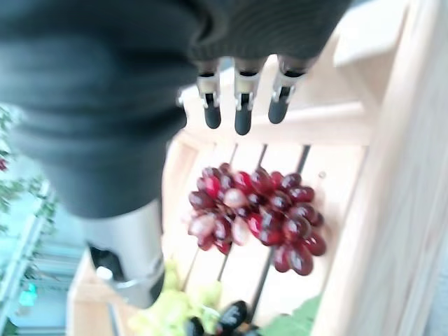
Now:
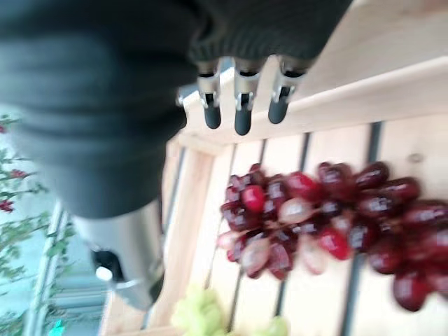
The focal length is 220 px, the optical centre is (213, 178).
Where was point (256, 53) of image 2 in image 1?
on the gripper
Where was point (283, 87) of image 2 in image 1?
on the gripper
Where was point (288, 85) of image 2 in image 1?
on the gripper
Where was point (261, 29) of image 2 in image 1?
on the gripper
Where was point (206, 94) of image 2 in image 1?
on the gripper
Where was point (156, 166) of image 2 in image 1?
on the gripper
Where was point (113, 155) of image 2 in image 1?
on the gripper
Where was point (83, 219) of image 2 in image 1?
on the gripper
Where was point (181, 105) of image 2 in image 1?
on the gripper
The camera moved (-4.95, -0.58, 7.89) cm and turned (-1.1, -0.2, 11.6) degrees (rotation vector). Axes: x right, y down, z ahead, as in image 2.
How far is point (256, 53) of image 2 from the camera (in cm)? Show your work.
Match in image 1: it moves with the camera, so can't triangulate
Depth ~ 7.3 cm
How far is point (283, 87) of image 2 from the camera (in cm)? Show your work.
Match in image 1: it moves with the camera, so can't triangulate
Depth ~ 13.0 cm
